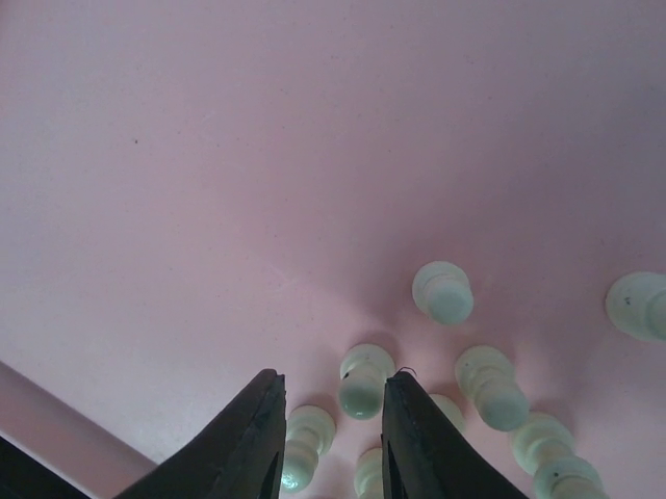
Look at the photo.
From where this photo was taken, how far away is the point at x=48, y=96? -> 13.9 centimeters
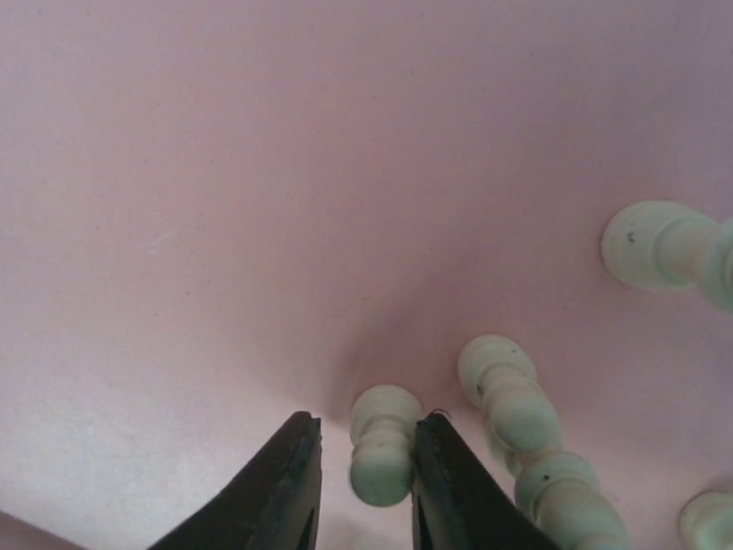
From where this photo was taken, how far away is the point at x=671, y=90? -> 9.3 centimeters
